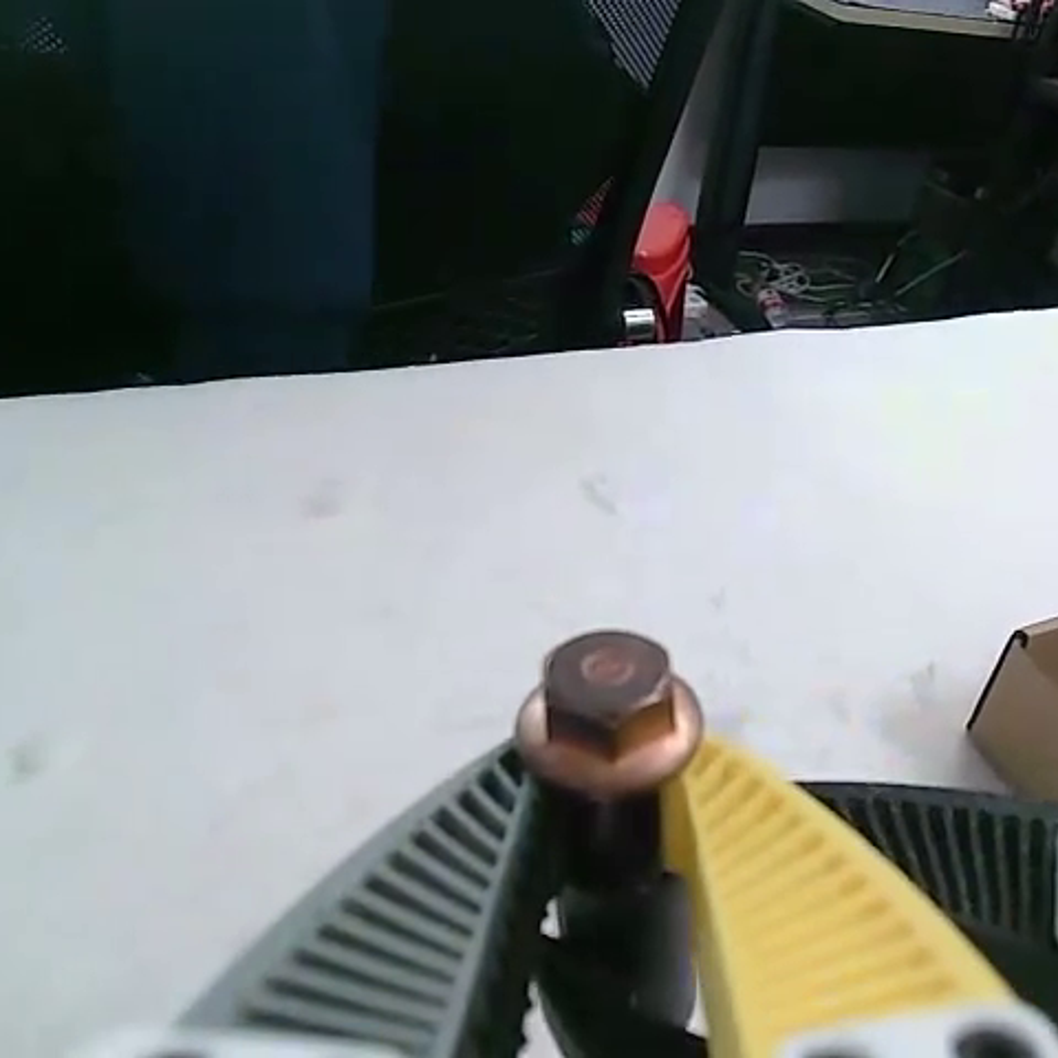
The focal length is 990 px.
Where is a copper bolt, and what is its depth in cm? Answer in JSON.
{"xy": [609, 726], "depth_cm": 10.5}
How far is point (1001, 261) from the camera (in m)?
2.548
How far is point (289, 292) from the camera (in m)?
0.501
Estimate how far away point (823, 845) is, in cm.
9.6
